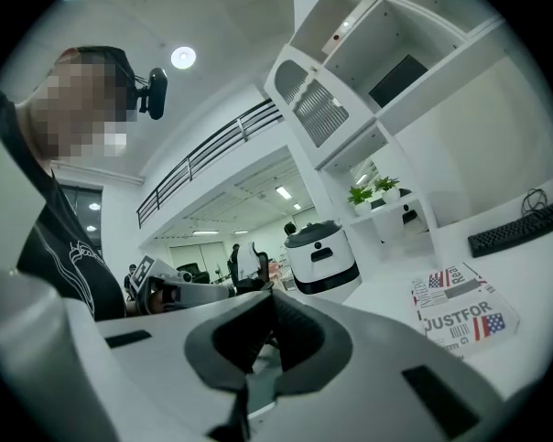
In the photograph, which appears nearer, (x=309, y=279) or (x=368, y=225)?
(x=368, y=225)

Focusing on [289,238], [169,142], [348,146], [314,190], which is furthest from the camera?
[169,142]

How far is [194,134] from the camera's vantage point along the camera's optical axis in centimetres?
279.0

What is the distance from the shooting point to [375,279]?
1.444 feet

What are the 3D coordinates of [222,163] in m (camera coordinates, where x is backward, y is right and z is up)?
(-2.267, -0.947, 1.031)

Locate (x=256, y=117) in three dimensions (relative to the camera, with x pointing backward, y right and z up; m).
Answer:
(-2.358, -0.377, 2.046)

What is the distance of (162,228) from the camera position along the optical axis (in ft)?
9.660

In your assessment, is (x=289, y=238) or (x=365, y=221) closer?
(x=365, y=221)

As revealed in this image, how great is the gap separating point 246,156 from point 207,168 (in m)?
0.861

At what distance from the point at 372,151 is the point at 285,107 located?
0.457 meters

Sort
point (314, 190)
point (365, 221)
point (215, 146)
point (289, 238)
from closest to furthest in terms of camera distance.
1. point (365, 221)
2. point (289, 238)
3. point (314, 190)
4. point (215, 146)

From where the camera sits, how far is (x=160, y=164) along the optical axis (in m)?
3.064

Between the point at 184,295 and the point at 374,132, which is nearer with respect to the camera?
the point at 184,295

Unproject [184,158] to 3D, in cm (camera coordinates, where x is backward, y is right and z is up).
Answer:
(-278.3, -218.7, 150.4)

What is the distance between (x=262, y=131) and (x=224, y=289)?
9.005 feet

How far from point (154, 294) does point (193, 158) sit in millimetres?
3381

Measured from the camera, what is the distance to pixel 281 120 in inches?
86.28

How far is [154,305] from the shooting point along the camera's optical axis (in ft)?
0.478

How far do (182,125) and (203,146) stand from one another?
1283mm

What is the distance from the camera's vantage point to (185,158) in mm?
2766

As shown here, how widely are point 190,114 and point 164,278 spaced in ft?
14.241

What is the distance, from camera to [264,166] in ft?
7.571

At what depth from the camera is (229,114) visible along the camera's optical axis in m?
2.569
